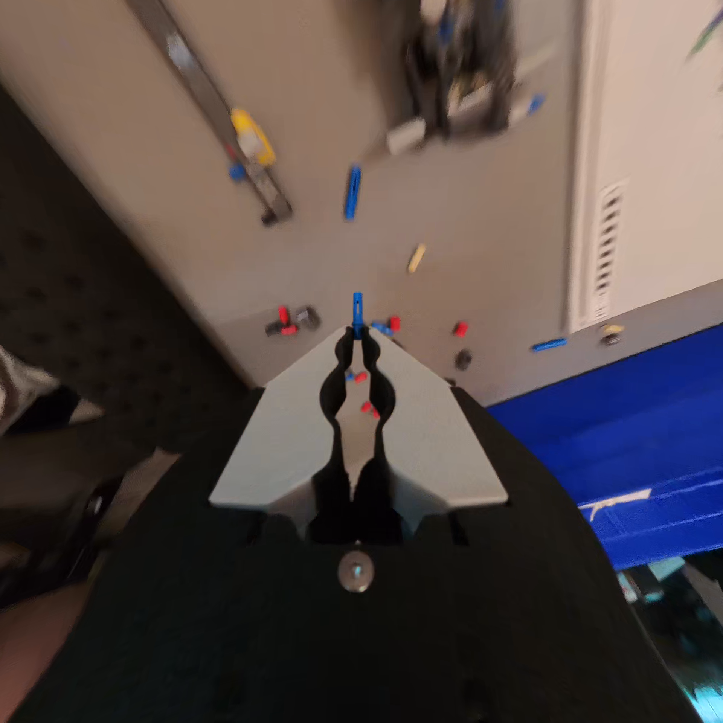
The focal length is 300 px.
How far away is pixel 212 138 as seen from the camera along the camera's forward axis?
13.9cm

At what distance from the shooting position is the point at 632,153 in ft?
0.516

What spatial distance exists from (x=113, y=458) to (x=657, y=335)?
0.513 metres

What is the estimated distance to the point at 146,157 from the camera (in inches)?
5.55

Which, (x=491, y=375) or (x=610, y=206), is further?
(x=491, y=375)

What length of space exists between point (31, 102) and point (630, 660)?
0.245 metres

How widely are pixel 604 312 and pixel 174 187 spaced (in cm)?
28.3

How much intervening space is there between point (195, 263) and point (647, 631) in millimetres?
7036

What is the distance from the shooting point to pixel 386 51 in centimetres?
12.7

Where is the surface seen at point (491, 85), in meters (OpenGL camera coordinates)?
(0.051, 0.108, -0.119)

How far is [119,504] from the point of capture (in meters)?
1.702

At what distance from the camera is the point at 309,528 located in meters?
0.210

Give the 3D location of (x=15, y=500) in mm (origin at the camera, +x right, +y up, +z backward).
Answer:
(-381, -153, -334)

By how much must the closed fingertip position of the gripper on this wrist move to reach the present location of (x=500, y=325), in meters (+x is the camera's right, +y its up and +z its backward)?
(0.103, 0.011, -0.072)

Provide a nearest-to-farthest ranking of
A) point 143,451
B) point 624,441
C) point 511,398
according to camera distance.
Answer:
point 624,441 < point 511,398 < point 143,451

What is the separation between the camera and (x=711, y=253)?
199mm

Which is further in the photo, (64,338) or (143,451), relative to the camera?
(143,451)

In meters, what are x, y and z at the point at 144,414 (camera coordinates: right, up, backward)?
(-0.157, -0.038, -0.220)

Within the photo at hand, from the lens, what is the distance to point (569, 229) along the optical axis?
7.18 inches

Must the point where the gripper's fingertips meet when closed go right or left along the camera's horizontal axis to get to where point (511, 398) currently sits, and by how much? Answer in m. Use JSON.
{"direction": "right", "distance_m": 0.139}

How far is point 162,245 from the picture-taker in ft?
0.545

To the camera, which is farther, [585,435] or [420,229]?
[585,435]

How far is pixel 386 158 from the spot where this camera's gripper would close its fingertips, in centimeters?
8.7

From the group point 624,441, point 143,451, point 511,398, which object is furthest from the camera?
point 143,451

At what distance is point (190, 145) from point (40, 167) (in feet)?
0.200

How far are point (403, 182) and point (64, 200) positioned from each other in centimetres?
15.9

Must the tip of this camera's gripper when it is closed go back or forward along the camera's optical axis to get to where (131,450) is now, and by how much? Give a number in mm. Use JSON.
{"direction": "forward", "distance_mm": 160}
